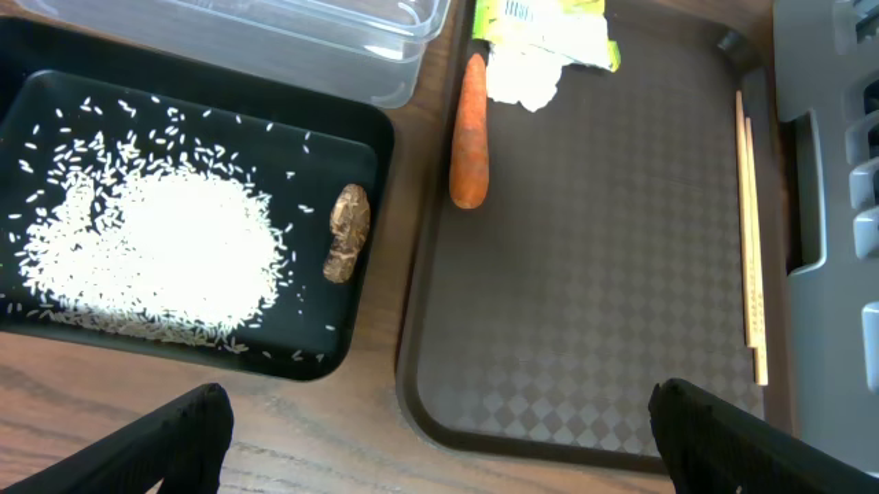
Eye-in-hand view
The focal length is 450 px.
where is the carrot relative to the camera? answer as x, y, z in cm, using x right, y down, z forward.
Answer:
(1.9, -5.1, 31.8)
